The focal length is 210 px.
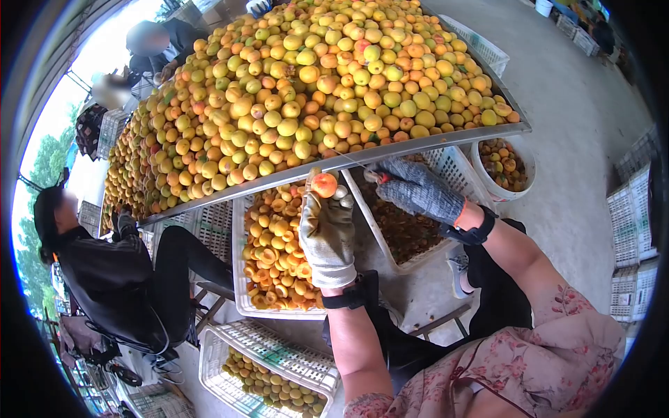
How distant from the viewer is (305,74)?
46.0cm

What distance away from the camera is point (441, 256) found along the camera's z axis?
71.4cm

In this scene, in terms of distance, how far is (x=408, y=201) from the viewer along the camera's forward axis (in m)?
0.260

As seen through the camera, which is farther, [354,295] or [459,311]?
[459,311]

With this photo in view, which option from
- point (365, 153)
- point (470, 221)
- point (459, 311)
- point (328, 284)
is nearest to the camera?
point (470, 221)

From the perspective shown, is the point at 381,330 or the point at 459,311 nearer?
the point at 381,330

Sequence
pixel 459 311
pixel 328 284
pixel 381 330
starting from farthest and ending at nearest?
1. pixel 459 311
2. pixel 381 330
3. pixel 328 284

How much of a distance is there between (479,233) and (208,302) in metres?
1.130

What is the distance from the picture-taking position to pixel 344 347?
0.909ft

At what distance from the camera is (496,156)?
573 mm

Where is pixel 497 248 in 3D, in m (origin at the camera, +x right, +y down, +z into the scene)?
(0.239, 0.075, 0.252)

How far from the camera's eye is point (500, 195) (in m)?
0.531

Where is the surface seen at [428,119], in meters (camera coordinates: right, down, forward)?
(0.207, -0.183, 0.440)

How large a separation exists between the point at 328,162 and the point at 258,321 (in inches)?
29.57

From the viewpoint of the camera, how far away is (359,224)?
84.5 cm

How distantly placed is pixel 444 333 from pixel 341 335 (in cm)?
59.9

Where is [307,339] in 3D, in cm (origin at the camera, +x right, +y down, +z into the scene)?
(-13.2, 58.0, 73.5)

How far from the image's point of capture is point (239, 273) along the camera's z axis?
61.7 centimetres

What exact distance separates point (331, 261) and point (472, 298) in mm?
690

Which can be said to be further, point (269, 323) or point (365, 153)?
point (269, 323)

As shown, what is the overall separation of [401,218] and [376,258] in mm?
181

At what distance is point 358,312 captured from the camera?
0.978 feet

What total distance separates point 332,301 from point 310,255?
0.272 ft
